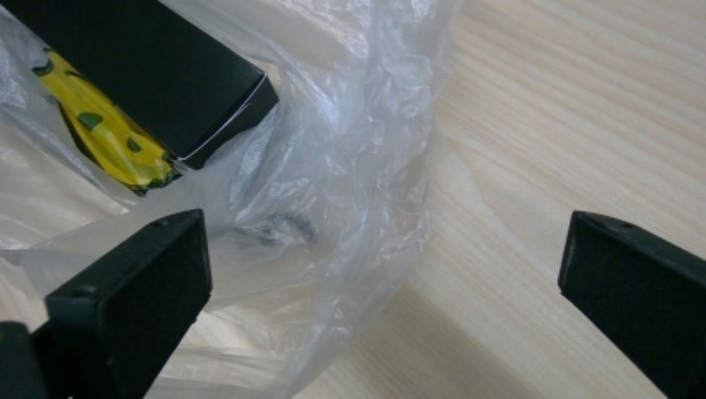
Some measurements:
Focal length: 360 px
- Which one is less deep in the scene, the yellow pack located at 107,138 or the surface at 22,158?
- the yellow pack located at 107,138
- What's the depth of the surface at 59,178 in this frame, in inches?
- 8 inches
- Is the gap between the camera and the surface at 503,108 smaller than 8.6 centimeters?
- nope
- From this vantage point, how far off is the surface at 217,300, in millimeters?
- 169 millimeters
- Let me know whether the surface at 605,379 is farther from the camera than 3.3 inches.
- yep
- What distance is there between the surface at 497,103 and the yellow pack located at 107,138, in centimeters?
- 19 centimeters
